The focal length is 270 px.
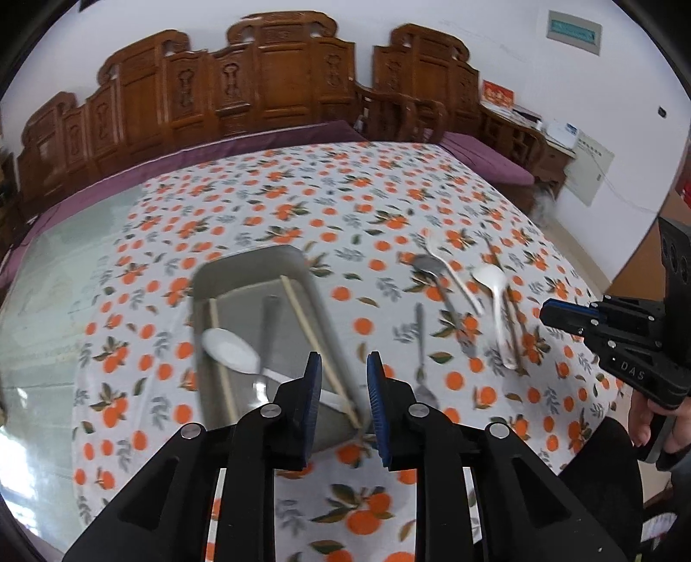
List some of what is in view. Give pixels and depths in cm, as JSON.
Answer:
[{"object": "metal fork", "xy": [420, 341], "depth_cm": 27.7}, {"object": "orange-print tablecloth", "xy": [328, 207], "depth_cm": 42.4}, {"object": "metal tray", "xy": [202, 285], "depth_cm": 25.7}, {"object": "metal spoon", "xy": [426, 266], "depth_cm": 33.8}, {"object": "metal utensil", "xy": [265, 333], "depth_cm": 26.8}, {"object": "white plastic spoon", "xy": [492, 285], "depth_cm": 31.6}]

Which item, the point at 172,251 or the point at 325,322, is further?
the point at 172,251

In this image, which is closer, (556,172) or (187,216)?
(187,216)

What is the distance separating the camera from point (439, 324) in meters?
0.292

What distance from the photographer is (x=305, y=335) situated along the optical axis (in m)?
0.271

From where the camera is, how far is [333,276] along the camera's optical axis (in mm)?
328

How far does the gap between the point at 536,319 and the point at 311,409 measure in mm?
358

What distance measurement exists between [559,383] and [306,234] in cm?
40.7

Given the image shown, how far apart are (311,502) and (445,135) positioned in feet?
4.939

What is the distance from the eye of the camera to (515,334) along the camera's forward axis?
0.943ft

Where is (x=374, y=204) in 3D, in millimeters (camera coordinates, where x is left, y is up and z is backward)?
(-50, 154, -439)

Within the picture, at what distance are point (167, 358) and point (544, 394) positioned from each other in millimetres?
435

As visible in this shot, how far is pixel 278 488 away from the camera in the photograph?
174 millimetres

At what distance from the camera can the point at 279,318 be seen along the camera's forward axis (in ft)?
0.921

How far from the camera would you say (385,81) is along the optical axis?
1038 millimetres

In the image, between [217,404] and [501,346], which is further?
[501,346]

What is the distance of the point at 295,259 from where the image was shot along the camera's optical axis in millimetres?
284

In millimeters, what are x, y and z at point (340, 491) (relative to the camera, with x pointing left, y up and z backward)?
(4, -165, -178)
